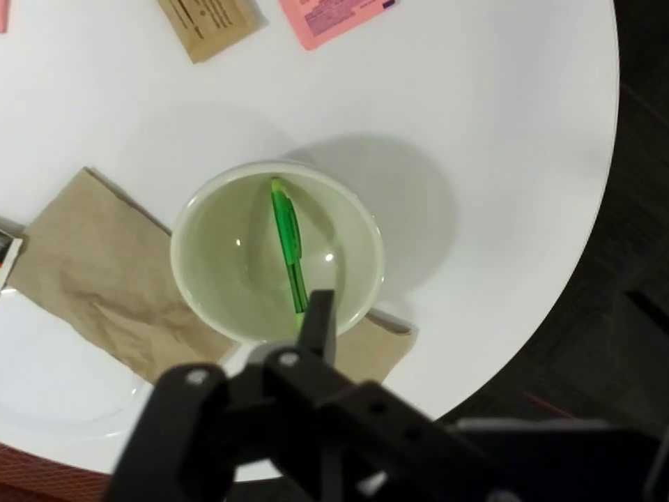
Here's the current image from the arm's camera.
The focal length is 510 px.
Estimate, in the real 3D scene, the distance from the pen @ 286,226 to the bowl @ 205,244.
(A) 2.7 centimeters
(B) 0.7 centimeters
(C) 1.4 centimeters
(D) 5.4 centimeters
D
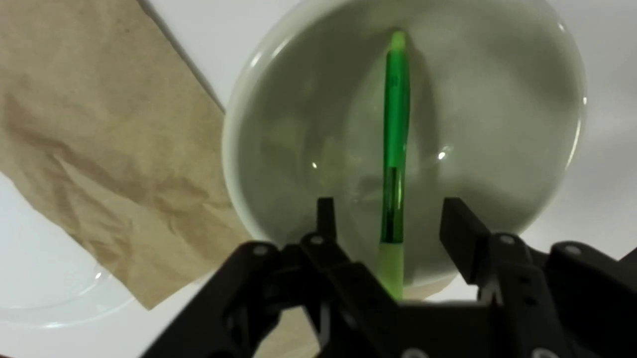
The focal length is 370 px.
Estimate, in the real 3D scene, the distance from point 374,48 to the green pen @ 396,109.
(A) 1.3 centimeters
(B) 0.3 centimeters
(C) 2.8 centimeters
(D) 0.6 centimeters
C
